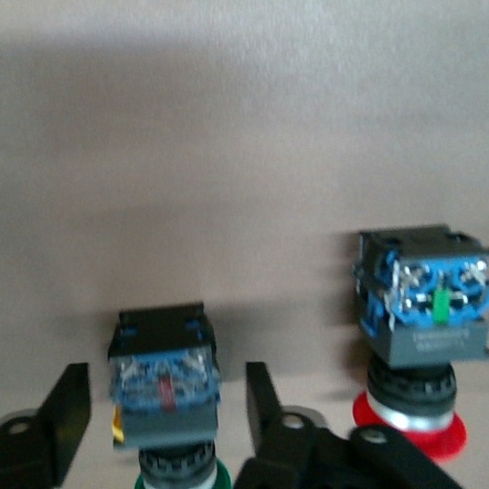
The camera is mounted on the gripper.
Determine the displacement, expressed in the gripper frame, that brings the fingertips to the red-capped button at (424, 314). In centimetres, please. 8.1 to the right, 3.6 up, 3.1 back
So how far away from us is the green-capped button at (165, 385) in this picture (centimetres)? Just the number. 13.1
